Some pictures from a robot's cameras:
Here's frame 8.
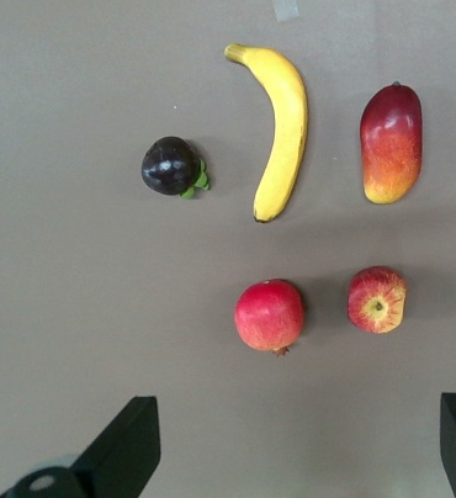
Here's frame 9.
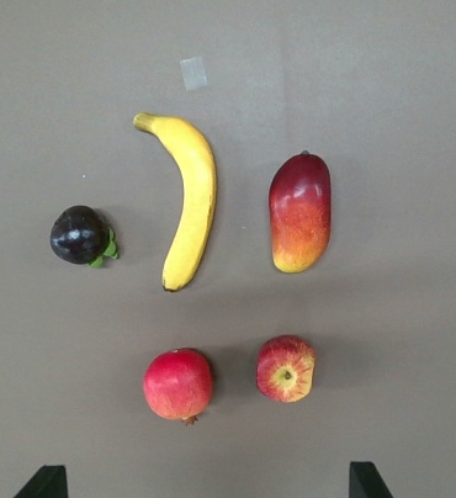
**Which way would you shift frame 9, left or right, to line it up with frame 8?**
Right

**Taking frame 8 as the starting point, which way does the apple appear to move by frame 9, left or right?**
Left

